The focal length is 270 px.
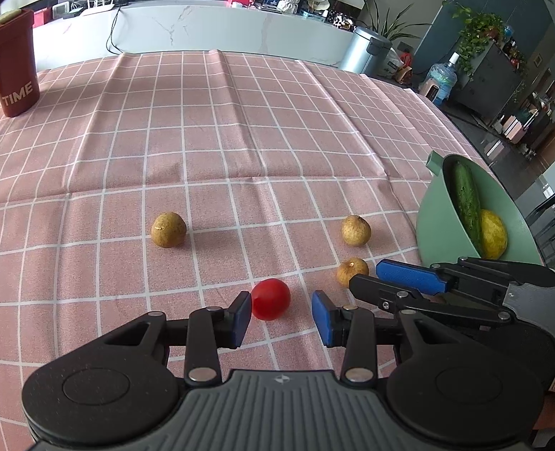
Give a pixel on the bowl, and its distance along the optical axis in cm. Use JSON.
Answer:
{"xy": [429, 224], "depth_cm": 22.1}

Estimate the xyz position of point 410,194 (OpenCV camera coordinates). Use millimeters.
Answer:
(170, -41, 311)

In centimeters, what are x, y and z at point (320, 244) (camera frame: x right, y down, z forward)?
(3.7, 1.6, 22.8)

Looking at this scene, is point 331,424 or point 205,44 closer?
point 331,424

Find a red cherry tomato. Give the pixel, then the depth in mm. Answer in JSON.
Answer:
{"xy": [270, 299], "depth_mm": 166}

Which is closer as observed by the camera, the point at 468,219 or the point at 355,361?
the point at 355,361

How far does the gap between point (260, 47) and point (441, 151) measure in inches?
56.48

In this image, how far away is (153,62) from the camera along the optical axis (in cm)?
34.7

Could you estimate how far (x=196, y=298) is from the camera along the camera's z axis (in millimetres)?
174

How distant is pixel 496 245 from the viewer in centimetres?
23.6

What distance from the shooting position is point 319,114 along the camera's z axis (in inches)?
14.03

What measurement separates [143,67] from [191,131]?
0.670 ft

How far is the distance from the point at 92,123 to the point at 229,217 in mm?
207

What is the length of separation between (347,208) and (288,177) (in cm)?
6.6

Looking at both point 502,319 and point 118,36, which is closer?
point 502,319

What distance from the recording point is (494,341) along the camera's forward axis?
0.261 ft

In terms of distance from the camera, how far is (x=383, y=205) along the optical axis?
275 millimetres

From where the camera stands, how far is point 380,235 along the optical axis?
25.4cm

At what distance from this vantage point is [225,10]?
44.13 inches
